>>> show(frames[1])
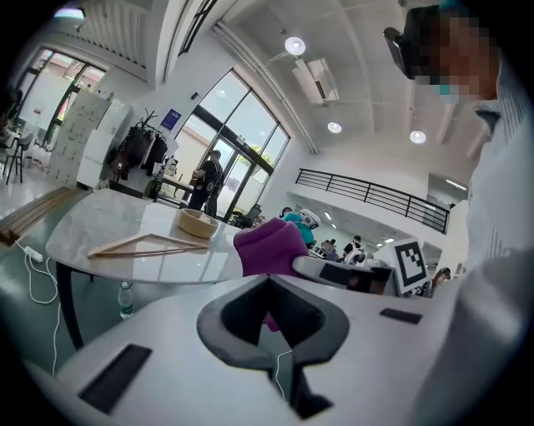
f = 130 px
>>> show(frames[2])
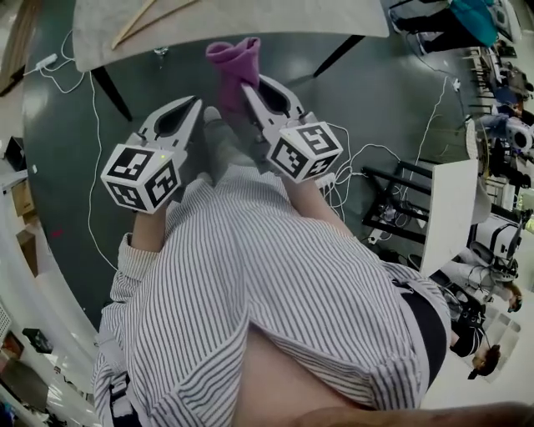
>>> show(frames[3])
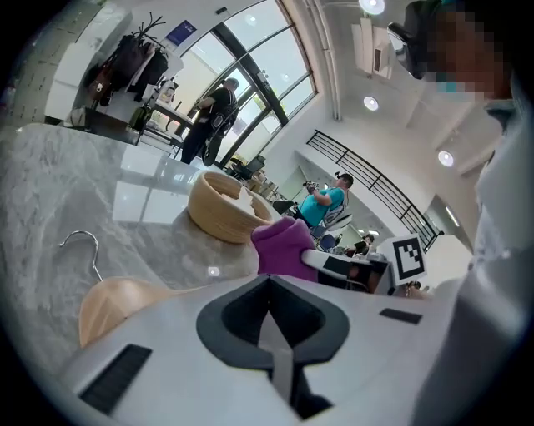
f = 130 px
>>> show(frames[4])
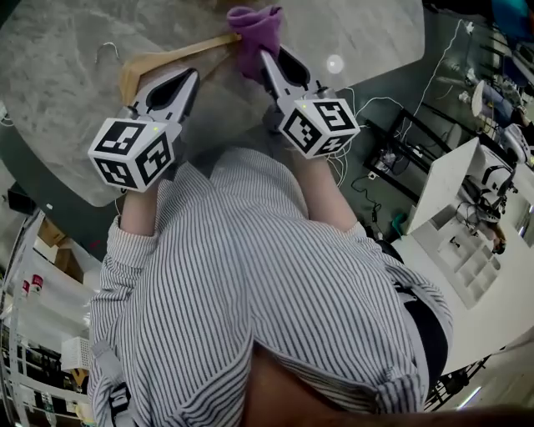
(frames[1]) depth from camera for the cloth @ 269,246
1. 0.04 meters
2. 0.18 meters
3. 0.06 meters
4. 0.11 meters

2

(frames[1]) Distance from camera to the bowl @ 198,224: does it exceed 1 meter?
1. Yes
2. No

2

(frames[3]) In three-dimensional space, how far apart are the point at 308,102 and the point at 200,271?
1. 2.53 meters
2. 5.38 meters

2

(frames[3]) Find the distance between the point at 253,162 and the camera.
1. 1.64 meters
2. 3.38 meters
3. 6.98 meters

2

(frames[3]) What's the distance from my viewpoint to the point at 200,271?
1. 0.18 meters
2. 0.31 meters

1

